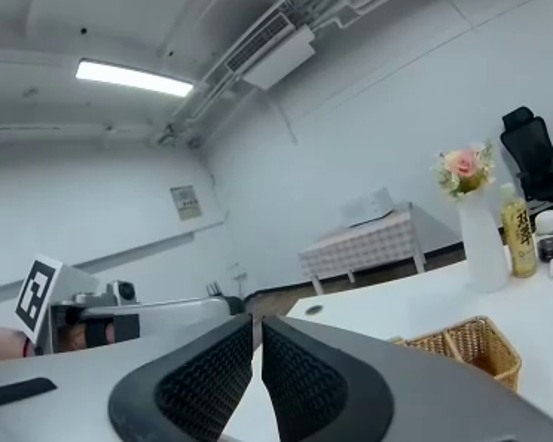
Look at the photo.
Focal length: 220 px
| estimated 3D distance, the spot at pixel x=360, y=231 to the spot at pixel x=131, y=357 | 191.2 centimetres |
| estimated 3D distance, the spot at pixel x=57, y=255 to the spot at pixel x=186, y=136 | 261.7 centimetres |
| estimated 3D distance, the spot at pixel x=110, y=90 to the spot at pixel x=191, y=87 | 104.4 centimetres |
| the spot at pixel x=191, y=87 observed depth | 204.8 centimetres |
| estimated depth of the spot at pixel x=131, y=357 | 6.2 centimetres |
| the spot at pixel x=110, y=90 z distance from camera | 198.6 centimetres |
